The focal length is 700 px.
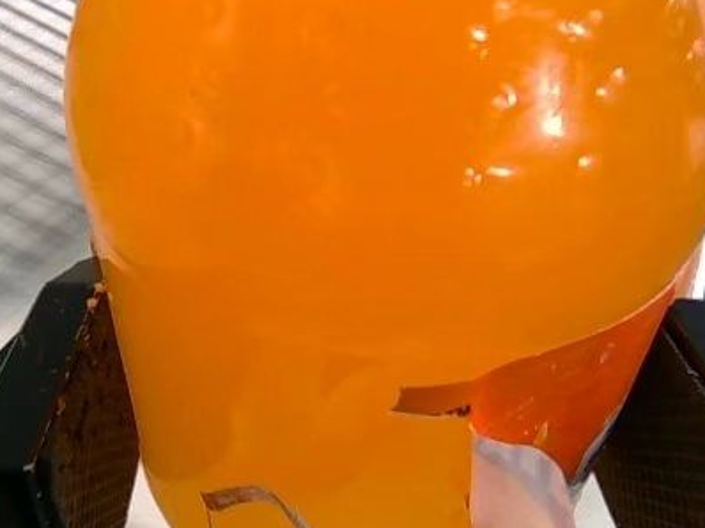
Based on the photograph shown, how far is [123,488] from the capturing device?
79 mm

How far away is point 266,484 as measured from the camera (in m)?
0.067

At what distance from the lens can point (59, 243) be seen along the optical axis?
0.198m

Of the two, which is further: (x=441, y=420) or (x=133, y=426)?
(x=133, y=426)

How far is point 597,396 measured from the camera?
6.8cm

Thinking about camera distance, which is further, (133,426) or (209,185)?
(133,426)

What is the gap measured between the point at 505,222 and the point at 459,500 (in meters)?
0.026

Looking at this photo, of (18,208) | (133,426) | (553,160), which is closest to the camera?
(553,160)

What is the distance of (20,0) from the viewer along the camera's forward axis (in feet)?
0.879

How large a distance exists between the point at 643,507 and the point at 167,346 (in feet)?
0.174

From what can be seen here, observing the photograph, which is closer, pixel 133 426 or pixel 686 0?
pixel 686 0

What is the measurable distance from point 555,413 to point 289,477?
2.4cm

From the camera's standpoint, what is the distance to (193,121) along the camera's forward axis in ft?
0.179

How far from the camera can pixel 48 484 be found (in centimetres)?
6.0

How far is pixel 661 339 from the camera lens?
0.075 meters

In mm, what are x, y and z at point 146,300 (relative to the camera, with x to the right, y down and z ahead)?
(-18, 3, 61)

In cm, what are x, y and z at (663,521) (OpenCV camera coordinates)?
(3.1, 2.6, 7.5)

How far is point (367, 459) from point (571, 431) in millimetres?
20

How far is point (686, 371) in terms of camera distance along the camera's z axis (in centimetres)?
7.1

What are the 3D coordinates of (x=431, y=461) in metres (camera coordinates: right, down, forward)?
(0.007, 0.017, 0.062)

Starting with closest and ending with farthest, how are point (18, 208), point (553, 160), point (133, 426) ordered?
point (553, 160) → point (133, 426) → point (18, 208)

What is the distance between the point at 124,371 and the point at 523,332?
0.138 feet

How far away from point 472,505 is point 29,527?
0.039m
